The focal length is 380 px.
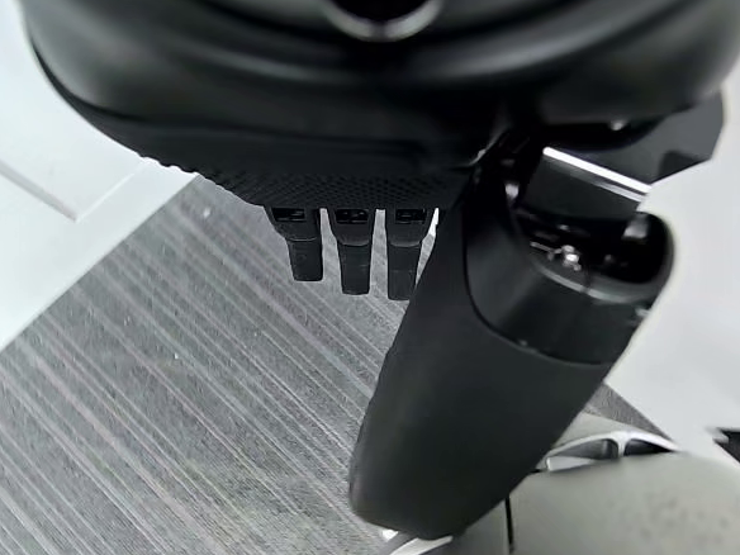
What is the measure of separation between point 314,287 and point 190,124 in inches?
22.39

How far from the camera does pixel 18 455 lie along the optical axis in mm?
555

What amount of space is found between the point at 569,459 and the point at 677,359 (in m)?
0.380

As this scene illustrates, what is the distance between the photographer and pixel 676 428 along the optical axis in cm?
49.6

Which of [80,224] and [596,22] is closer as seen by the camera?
[596,22]

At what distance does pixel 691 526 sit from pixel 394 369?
8.7 centimetres

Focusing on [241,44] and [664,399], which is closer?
[241,44]

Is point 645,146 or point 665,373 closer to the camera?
point 645,146

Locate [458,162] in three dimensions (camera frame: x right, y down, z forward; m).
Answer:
(0.014, -0.018, 0.061)

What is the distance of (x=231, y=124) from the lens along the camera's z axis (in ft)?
0.178

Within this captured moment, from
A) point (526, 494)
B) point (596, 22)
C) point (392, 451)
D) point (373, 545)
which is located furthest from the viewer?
point (373, 545)

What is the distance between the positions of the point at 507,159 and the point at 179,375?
62.9 centimetres

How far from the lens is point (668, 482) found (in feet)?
0.341

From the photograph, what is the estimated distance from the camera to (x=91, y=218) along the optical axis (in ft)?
1.823

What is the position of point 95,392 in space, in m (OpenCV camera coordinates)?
(-0.402, 0.169, 0.577)

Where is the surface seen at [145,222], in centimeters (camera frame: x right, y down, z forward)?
(-35.6, -8.7, 62.9)

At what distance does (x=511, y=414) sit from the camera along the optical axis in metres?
0.069

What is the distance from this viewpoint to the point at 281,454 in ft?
1.839

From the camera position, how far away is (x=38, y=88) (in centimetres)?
39.8

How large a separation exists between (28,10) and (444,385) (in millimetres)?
79

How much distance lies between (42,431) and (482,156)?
0.742m

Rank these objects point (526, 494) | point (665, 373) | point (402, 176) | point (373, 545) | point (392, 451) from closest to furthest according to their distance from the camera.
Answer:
1. point (402, 176)
2. point (392, 451)
3. point (526, 494)
4. point (665, 373)
5. point (373, 545)

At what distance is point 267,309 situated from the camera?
1.998 feet
